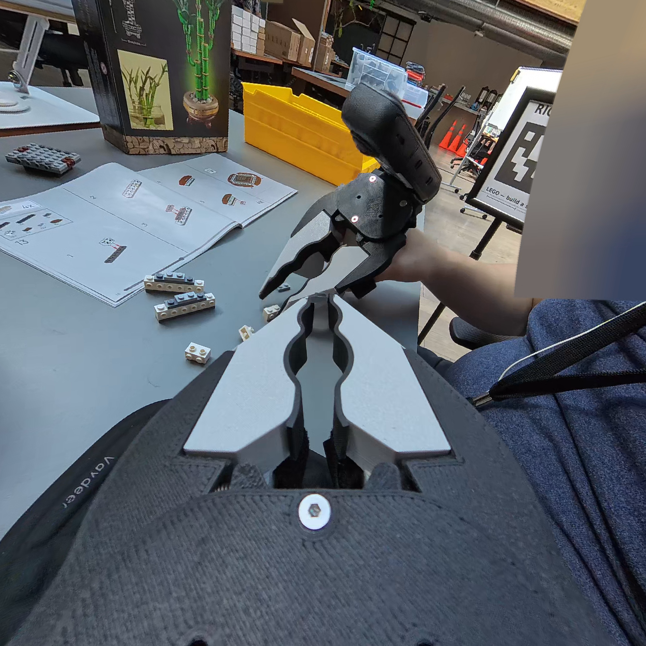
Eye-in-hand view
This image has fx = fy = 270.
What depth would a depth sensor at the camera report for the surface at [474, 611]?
0.039 m from the camera.
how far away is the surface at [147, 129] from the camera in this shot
Depth: 0.411 m.
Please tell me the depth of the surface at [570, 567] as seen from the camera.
0.161 m, roughly.
